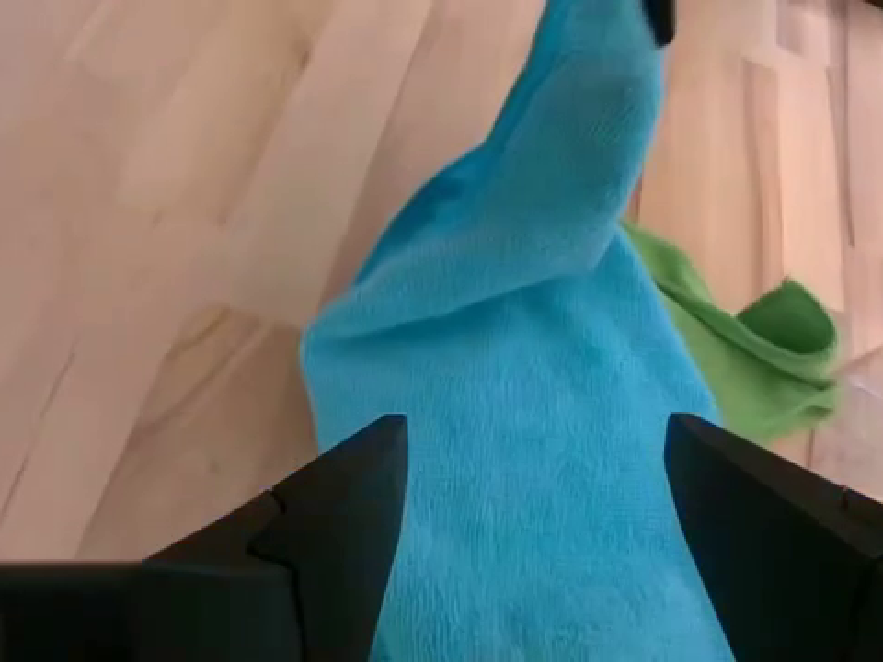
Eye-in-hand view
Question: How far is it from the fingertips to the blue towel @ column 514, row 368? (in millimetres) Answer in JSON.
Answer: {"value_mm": 96}

